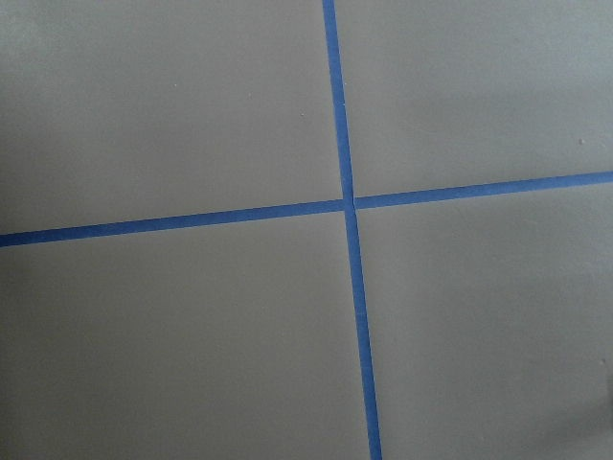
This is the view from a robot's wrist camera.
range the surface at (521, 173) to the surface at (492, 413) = 8.2 in
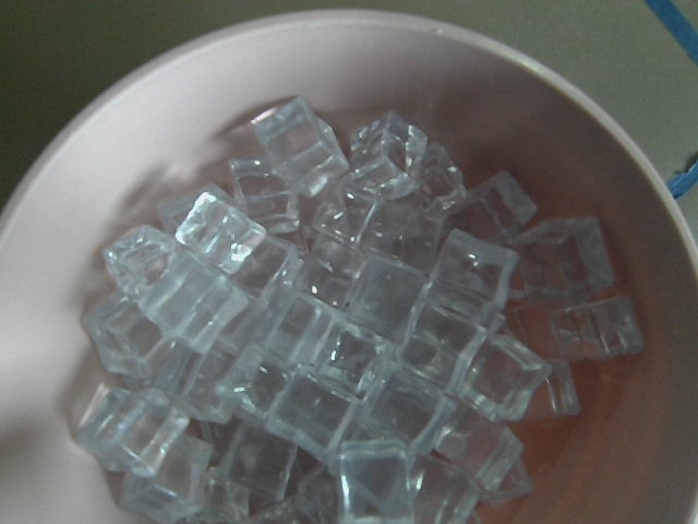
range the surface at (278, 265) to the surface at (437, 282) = 2.1 in
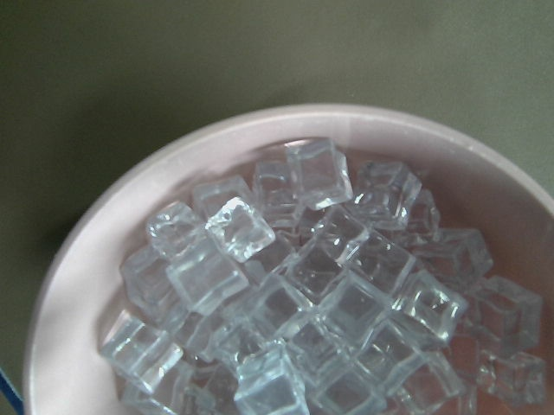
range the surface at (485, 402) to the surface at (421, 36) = 7.0 in
